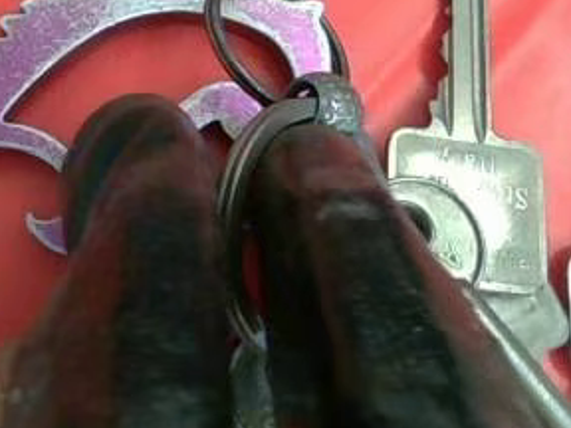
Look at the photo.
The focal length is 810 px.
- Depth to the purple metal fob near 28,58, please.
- 4.4 in.
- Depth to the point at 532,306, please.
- 4.8 in.
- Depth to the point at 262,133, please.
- 3.6 in.
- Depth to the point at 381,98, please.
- 5.1 in.
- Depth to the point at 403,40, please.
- 5.2 in.
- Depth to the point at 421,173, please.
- 4.8 in.
